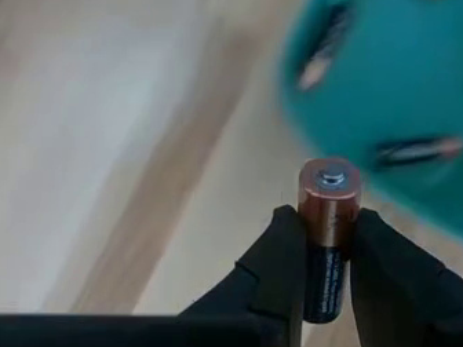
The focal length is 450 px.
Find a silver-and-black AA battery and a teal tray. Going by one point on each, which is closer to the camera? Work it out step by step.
Silver-and-black AA battery: at (330, 182), depth ~ 9.3 cm
Teal tray: at (397, 92), depth ~ 25.4 cm
Depths: 9.3 < 25.4
Closer: silver-and-black AA battery
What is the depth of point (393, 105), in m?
0.25
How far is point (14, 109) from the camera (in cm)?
21.4
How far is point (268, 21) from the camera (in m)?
0.24
